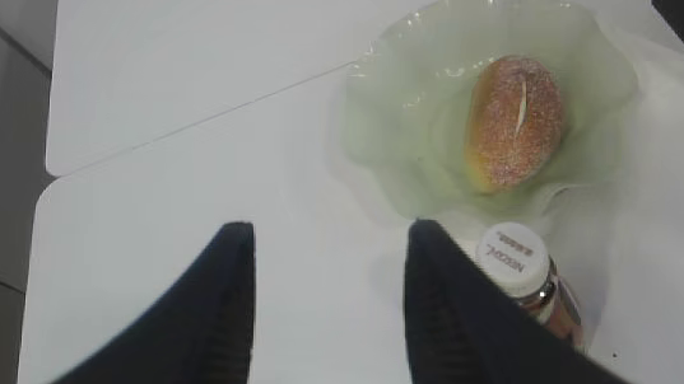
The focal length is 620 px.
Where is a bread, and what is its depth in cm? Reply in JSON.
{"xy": [515, 125], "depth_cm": 44.4}
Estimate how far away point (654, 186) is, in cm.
44.9
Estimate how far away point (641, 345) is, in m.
0.396
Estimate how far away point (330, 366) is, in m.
0.454
